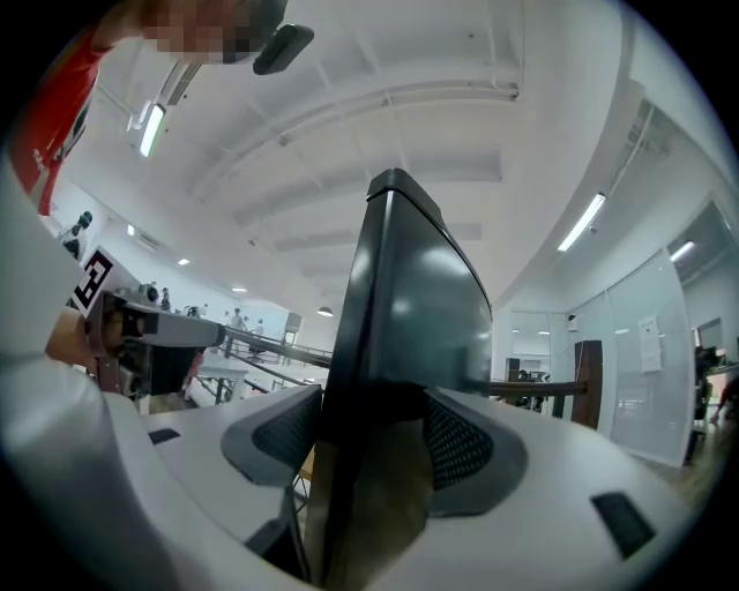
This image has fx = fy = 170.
<question>Find the distance between the spot at (340, 199) and the camera. Answer in meters.</question>
<answer>2.9</answer>
<question>Is it more than 5.2 m from the camera to the spot at (259, 187)? (Y/N)</question>
<answer>N</answer>
<question>The spot at (501, 179) or the spot at (312, 200): which one is farther away from the camera?</question>
<answer>spot at (312, 200)</answer>
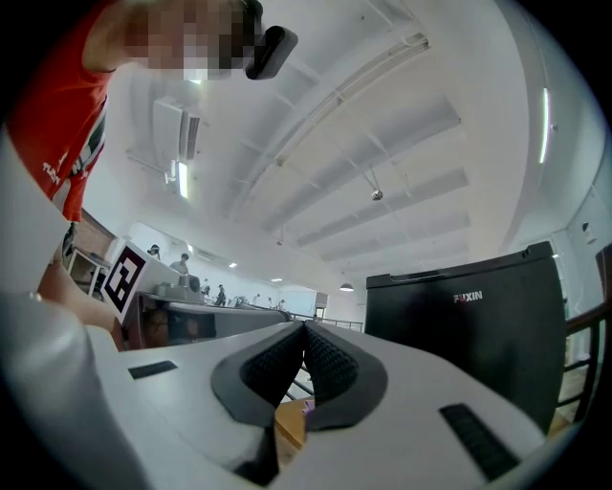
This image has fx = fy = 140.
<question>Find the distance between the spot at (367, 226) and the camera. Answer in meters.</question>
<answer>4.1</answer>
<question>Is it more than 1 m from the camera to the spot at (326, 140)? (Y/N)</question>
<answer>Y</answer>
<question>The spot at (407, 192) or the spot at (268, 224): which one is farther away from the camera?</question>
<answer>spot at (268, 224)</answer>
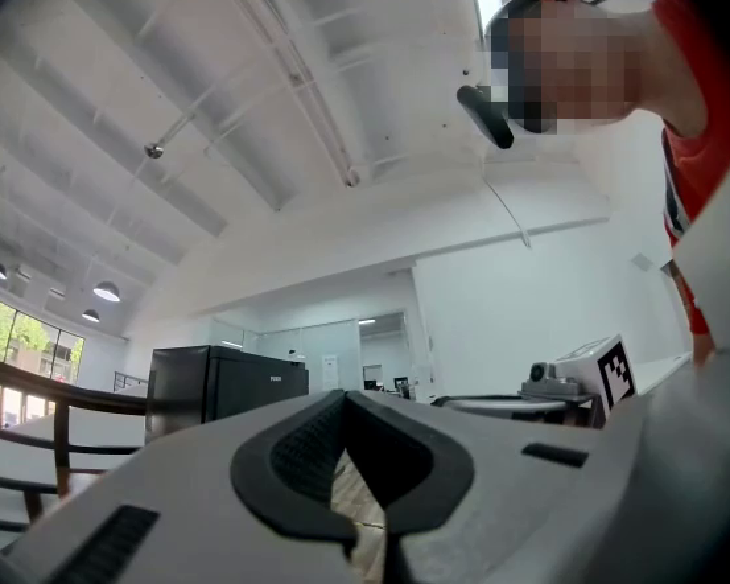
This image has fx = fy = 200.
<question>Find the distance between the spot at (232, 175) and the camera. Answer in meters.</question>
<answer>2.1</answer>
<question>Is it more than 1 m from the camera to the spot at (190, 210)? (Y/N)</question>
<answer>Y</answer>
<question>The spot at (288, 160) or the spot at (419, 271): which one is farther away from the camera?</question>
<answer>spot at (288, 160)</answer>
